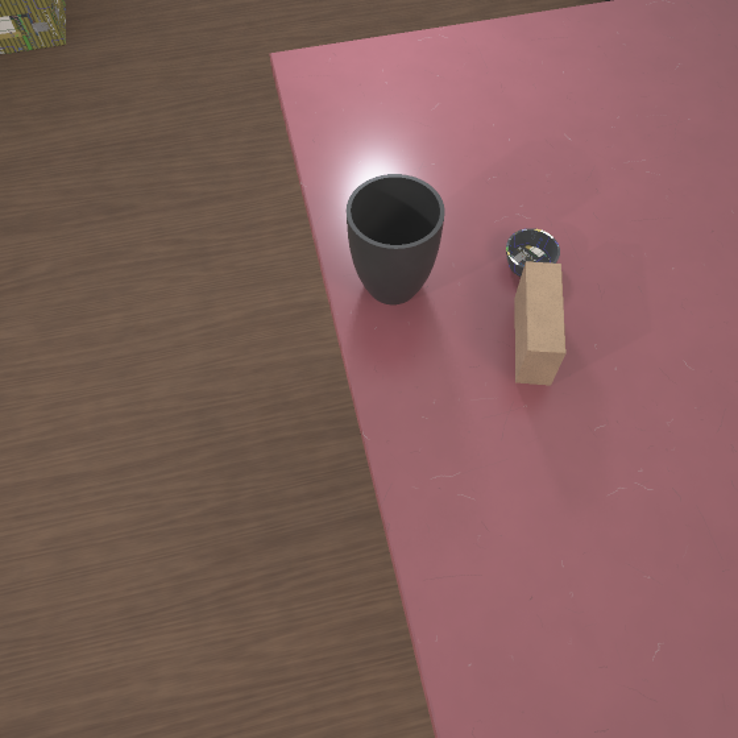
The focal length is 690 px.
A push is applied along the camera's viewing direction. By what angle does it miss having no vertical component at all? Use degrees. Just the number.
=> 61
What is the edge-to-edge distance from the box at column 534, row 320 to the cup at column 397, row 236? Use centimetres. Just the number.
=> 8.9
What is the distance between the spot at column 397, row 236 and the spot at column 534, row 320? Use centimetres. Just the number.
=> 18.4
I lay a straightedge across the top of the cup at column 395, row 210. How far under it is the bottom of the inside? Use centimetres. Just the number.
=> 11.1
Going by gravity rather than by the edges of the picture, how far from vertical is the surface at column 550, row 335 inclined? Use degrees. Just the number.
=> 90
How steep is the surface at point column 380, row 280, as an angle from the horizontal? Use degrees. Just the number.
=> 83
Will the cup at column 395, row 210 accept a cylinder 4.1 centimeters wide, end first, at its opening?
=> Yes
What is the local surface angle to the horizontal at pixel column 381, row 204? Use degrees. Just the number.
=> 87
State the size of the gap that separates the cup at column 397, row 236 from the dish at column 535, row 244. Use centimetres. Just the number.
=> 8.7
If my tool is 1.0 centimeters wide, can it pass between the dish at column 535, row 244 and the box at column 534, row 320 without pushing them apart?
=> Yes
